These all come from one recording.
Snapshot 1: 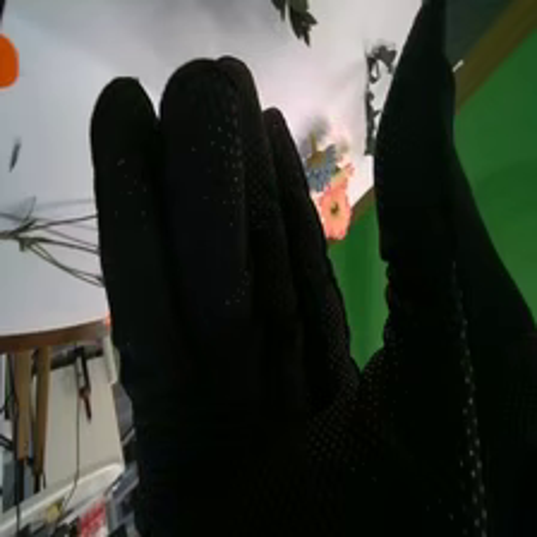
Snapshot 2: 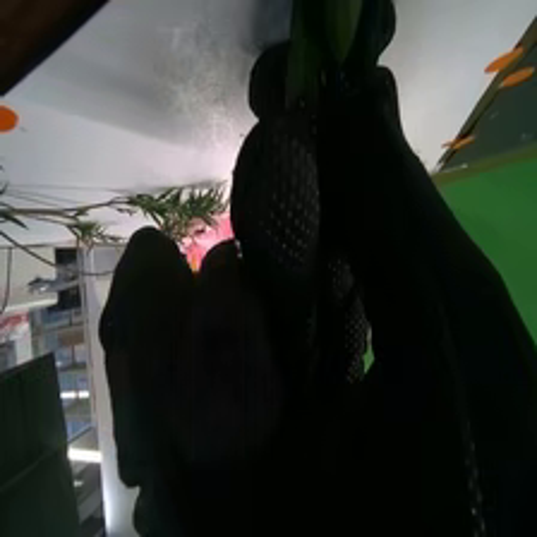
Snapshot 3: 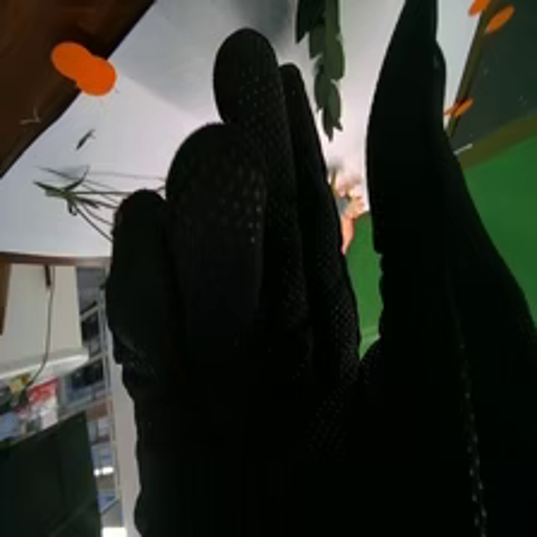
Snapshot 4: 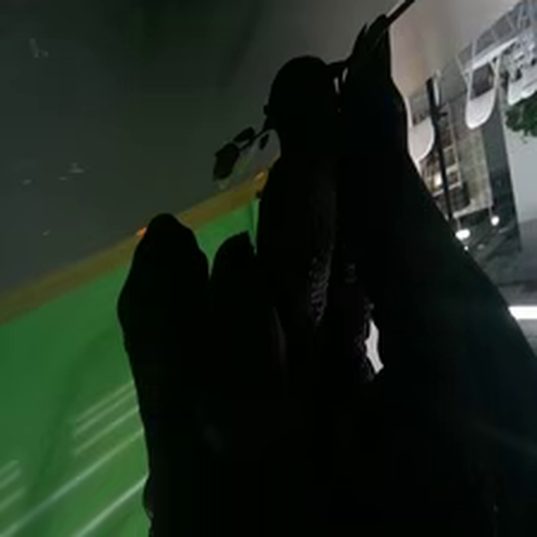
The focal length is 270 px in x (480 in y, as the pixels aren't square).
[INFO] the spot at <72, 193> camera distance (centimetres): 16.9
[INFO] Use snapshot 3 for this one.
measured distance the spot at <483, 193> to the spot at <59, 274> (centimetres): 235.0
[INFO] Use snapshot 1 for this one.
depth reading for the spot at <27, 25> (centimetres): 10.0
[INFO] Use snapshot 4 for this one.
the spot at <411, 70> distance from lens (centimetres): 30.3
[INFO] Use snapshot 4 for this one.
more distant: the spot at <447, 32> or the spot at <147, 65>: spot at <447, 32>
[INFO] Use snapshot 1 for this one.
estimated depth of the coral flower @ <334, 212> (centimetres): 34.5
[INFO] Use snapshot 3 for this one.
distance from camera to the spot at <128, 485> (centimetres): 315.7
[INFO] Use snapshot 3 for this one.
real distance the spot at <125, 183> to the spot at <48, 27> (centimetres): 8.3
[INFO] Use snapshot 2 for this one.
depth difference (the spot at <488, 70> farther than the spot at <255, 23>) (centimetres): 5.6
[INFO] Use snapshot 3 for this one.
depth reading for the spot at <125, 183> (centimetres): 17.0
